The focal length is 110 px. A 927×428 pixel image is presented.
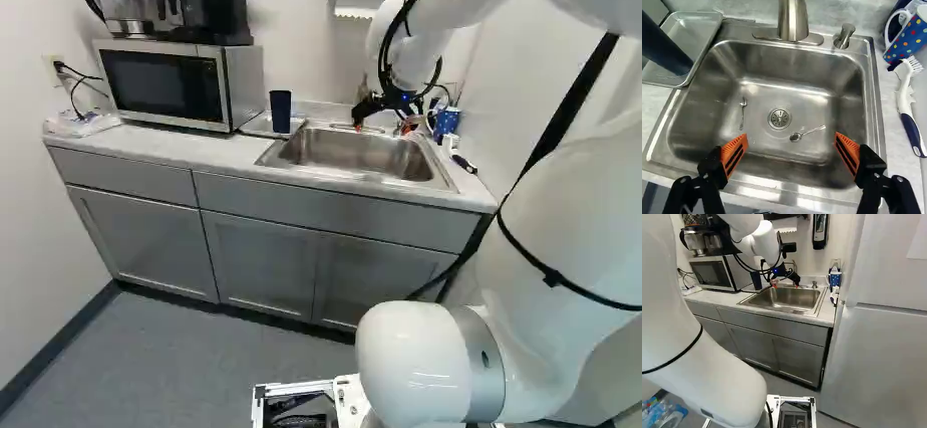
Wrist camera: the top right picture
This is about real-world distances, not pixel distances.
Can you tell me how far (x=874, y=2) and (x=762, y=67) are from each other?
0.45 m

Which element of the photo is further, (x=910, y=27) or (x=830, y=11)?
(x=830, y=11)

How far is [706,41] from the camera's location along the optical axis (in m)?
0.41

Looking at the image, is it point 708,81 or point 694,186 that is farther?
point 708,81

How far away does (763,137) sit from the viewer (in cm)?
50.4

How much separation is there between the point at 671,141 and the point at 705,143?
4.08 inches

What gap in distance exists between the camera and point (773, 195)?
25.1 cm

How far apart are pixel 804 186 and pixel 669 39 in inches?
20.15

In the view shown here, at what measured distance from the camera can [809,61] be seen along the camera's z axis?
1.421 feet

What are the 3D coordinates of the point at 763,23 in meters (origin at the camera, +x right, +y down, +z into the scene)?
(-0.082, -0.324, 0.443)

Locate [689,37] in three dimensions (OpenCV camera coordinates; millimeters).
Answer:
(-363, -266, 439)

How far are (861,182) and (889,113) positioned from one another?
29.6 cm

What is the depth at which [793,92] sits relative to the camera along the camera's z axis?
1.838 feet

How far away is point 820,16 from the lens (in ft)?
1.30

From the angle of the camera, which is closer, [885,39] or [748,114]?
[885,39]

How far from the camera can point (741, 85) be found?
573 millimetres

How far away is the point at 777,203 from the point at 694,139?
0.33 m

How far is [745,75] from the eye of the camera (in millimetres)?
558

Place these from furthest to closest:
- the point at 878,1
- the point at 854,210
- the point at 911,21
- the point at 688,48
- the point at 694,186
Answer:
1. the point at 688,48
2. the point at 878,1
3. the point at 911,21
4. the point at 854,210
5. the point at 694,186

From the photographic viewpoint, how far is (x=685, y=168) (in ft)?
0.92

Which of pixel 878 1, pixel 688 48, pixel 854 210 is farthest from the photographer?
pixel 688 48

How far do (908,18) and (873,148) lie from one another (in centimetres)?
34.9

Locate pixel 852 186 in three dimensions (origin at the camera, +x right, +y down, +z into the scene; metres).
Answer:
(0.161, 0.189, 0.247)
